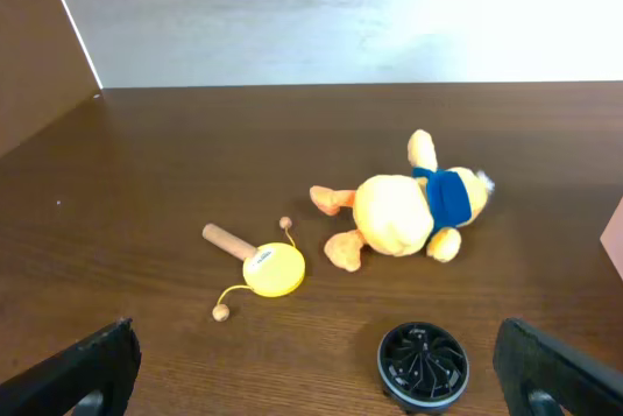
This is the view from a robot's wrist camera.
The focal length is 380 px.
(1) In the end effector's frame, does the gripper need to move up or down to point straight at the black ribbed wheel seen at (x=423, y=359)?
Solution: down
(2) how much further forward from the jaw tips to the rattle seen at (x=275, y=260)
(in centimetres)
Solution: 19
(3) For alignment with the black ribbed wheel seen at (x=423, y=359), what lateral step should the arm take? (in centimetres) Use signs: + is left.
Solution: -6
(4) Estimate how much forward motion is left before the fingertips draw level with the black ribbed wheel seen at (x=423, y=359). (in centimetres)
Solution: 9
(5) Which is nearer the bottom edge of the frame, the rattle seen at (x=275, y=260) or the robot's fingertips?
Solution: the robot's fingertips
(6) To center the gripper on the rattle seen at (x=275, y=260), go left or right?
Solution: left
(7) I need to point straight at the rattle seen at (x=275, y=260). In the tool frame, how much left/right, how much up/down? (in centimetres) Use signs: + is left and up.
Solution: (4, -10)
